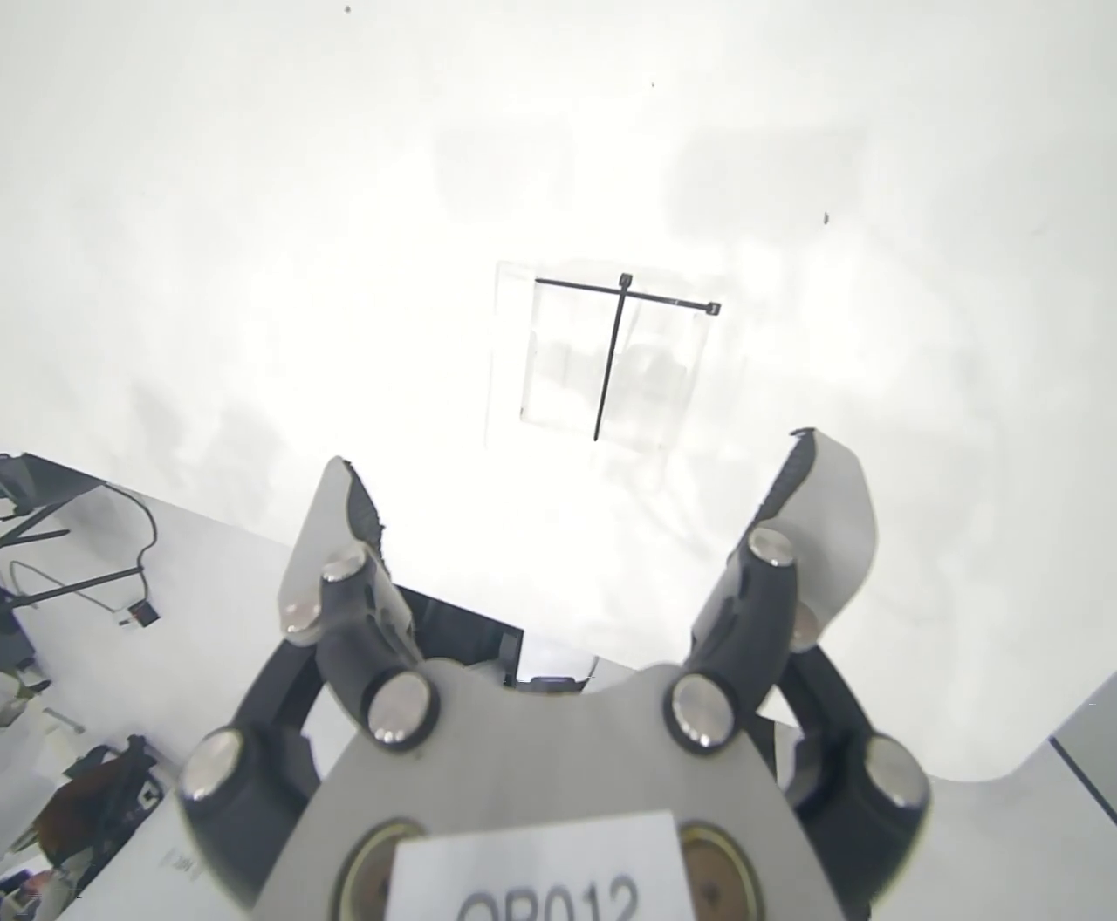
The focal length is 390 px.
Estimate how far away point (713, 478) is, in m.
0.217
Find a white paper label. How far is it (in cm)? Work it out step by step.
Pixel: (618, 868)
Opposite edges: (394, 866), (682, 866)
Apparent size = 682 - 394 = 288 px
Real size ≈ 3.3 cm
Depth = focal length × real size / apparent size = 390 × 3.3 / 288 = 4.5 cm
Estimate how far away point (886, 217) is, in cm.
15.7
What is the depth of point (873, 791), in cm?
6.1
